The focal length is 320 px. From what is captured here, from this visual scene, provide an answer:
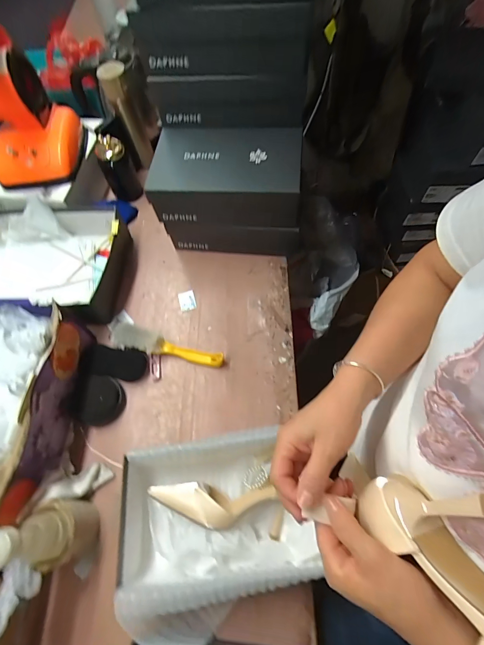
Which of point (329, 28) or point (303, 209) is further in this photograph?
point (303, 209)

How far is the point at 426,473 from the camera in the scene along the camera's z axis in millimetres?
287

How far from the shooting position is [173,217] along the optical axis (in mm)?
664

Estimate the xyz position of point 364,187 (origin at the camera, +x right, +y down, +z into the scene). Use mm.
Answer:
(409, -450, 1053)

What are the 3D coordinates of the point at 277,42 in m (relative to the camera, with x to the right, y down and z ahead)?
(0.064, -0.506, 0.572)

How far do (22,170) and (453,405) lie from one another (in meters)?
0.91

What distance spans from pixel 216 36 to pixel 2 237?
2.056 ft

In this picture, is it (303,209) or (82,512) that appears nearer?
(82,512)

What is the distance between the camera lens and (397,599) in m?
0.24

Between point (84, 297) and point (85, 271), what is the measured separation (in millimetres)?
64

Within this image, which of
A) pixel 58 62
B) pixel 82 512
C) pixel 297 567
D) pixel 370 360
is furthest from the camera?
pixel 58 62

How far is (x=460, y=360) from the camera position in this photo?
0.23 metres

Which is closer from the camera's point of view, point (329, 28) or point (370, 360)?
point (370, 360)

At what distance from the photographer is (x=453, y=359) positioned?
241mm

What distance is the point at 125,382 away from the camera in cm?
64.2

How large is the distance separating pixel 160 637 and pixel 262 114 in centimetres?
94.4

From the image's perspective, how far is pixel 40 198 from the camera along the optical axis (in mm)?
717

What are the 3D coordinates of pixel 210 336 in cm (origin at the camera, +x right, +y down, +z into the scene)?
(-6.6, 3.1, 67.1)

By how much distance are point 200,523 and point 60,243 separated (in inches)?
26.06

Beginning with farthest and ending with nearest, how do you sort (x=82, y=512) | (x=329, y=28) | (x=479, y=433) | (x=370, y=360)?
1. (x=329, y=28)
2. (x=82, y=512)
3. (x=370, y=360)
4. (x=479, y=433)

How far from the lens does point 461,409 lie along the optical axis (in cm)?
23.3

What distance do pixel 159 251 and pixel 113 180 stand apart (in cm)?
21.9

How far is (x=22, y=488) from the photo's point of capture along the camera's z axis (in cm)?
49.0
